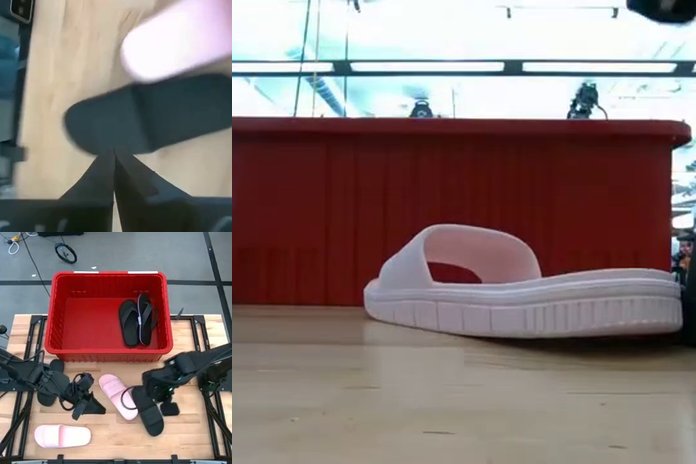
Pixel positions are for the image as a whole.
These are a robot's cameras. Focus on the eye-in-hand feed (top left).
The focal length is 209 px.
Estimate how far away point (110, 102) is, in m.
0.308
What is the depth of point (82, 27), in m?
0.320
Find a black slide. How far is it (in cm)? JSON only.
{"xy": [158, 122], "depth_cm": 28.8}
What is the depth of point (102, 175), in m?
0.071
